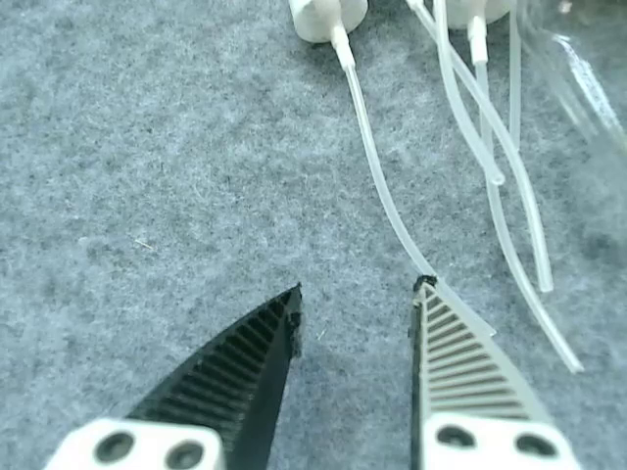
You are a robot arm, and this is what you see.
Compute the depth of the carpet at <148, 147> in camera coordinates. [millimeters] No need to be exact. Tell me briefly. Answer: 151 millimetres from the camera.
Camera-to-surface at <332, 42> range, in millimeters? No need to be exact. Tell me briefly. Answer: Estimated at 142 millimetres.
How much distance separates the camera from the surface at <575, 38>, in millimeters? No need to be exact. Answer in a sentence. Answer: The surface at <575, 38> sits about 134 millimetres away.
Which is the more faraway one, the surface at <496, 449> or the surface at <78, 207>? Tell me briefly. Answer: The surface at <78, 207>, I'd say.
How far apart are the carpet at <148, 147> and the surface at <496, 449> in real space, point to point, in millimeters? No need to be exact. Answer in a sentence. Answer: It's about 134 millimetres.
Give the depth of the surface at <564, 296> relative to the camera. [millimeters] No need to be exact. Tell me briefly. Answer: About 127 millimetres.
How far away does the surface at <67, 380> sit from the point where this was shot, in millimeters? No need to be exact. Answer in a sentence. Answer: I'd estimate 147 millimetres.
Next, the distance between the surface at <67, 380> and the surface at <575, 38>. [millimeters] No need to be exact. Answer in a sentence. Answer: The distance is about 194 millimetres.
